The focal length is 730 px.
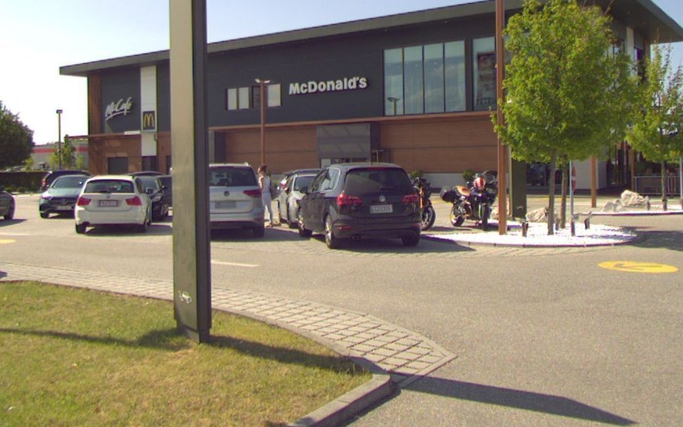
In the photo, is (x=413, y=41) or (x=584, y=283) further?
(x=413, y=41)

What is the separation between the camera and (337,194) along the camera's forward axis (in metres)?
13.4

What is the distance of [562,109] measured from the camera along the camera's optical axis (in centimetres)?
1407

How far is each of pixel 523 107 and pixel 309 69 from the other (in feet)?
99.9

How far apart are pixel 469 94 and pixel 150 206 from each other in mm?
22785

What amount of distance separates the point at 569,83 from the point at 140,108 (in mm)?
42296

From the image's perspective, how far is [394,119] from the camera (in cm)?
4064

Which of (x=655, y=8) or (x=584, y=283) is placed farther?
(x=655, y=8)

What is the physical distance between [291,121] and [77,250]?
30.0m

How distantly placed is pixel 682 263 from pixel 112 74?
1921 inches

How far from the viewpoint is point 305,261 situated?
1141 cm

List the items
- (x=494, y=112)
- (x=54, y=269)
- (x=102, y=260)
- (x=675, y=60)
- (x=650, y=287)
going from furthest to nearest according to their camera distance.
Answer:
(x=675, y=60) → (x=494, y=112) → (x=102, y=260) → (x=54, y=269) → (x=650, y=287)

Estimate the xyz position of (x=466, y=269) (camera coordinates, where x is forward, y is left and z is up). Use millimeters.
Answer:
(10536, -1747, -738)

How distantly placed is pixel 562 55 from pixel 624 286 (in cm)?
664

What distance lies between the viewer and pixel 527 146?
48.1 feet

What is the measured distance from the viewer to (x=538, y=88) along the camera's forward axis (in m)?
14.2

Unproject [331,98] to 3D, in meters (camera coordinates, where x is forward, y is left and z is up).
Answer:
(42.79, 0.61, 6.53)

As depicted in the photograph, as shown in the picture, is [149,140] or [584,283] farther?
[149,140]

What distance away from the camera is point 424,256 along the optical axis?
12.1 meters

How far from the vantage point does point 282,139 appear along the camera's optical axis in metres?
44.9

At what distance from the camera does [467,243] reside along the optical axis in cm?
1411

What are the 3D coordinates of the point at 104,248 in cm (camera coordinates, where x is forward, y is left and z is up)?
(1360, 452, -65)

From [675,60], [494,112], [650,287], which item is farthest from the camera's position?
[675,60]
